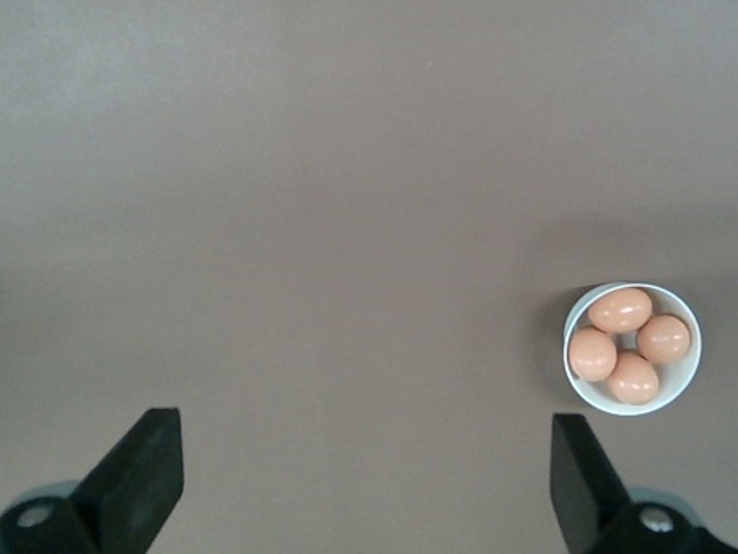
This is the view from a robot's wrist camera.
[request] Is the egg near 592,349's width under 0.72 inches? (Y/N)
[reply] N
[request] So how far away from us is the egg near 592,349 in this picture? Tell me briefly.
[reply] Roughly 21 inches from the viewpoint.
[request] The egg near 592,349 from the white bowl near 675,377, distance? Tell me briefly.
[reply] Somewhere around 3 inches.
